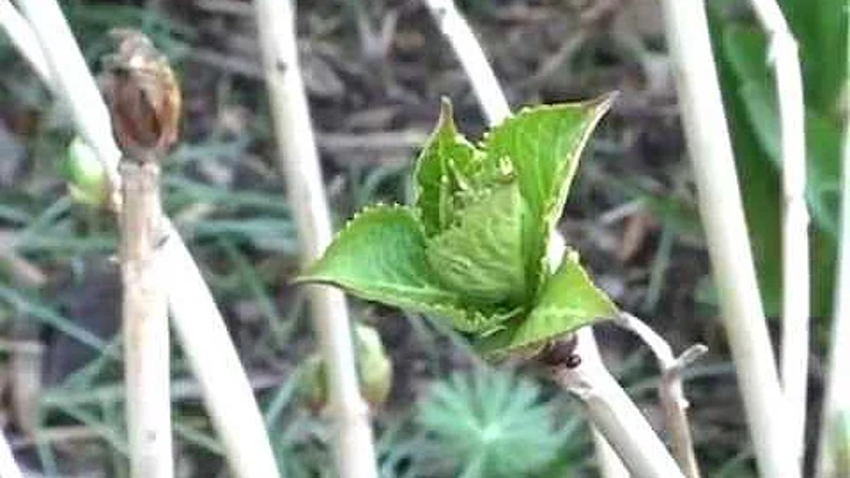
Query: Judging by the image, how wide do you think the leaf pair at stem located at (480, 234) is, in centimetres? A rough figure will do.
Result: 5 cm.
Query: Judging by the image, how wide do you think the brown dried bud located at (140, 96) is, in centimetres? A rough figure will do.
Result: 1 cm.
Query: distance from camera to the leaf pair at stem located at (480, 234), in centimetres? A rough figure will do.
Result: 48 cm.
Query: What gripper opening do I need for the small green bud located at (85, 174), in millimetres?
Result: 7 mm.
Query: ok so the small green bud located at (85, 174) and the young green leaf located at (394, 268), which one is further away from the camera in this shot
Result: The small green bud.
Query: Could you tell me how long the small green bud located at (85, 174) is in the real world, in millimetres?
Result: 13 mm.
